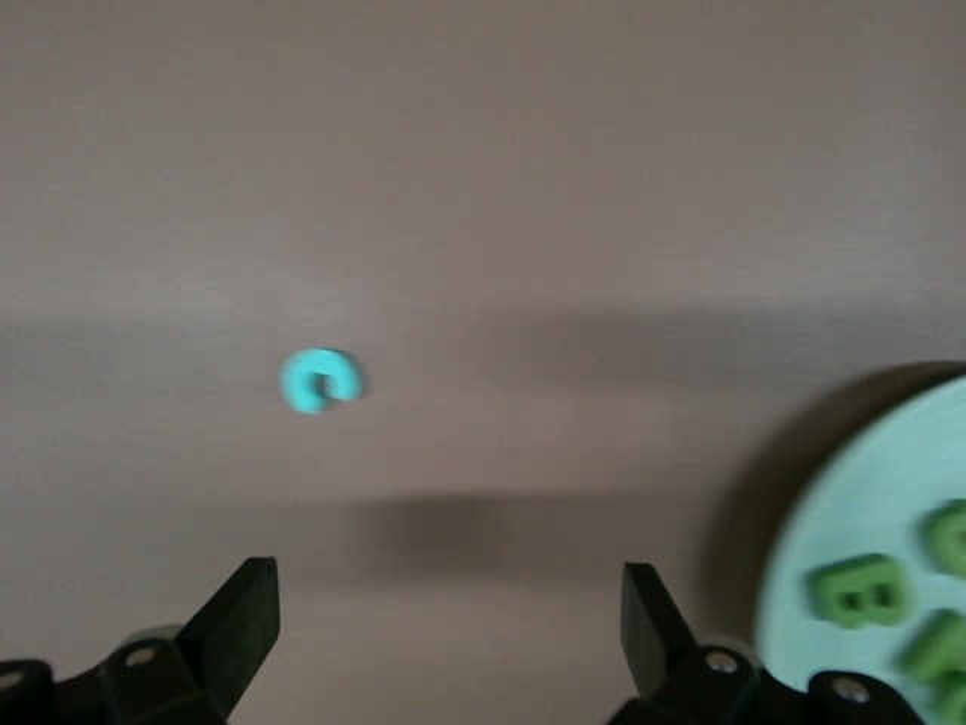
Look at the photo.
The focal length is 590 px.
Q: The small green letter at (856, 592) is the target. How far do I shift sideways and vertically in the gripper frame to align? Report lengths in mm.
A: Right by 145 millimeters, down by 23 millimeters
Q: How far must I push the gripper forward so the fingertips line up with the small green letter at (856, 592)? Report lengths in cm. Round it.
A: 5 centimeters
